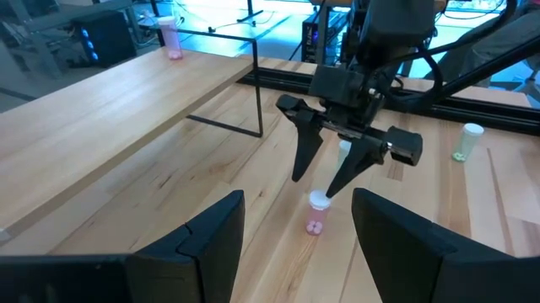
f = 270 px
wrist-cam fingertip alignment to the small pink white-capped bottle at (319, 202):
Right by 4.3 centimetres, down by 10.6 centimetres
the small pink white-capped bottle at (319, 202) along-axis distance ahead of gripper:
18.3 centimetres
